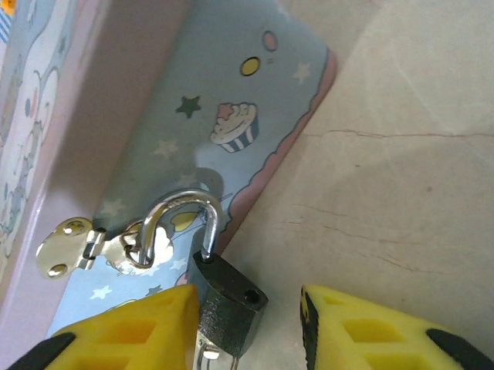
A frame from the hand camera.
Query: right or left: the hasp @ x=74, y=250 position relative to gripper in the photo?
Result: left
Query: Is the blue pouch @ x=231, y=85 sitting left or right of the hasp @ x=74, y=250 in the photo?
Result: right
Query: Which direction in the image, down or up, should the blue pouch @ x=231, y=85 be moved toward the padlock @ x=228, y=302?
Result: down
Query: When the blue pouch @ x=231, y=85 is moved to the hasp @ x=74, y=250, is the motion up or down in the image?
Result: down
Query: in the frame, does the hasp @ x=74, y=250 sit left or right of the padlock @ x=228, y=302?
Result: left
